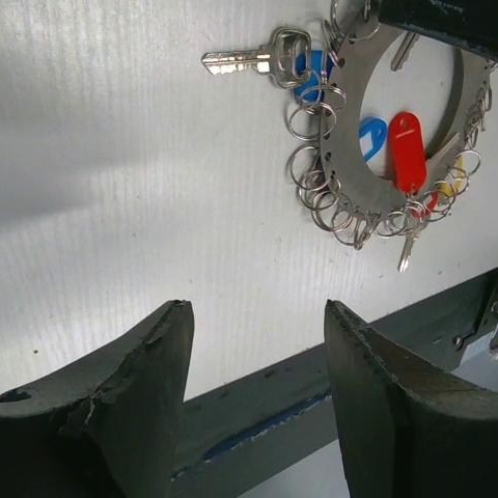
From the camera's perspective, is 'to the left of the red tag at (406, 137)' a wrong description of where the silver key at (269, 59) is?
No.
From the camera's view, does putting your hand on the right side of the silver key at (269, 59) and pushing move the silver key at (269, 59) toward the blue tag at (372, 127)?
No.
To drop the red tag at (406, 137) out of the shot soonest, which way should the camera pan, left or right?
Left.
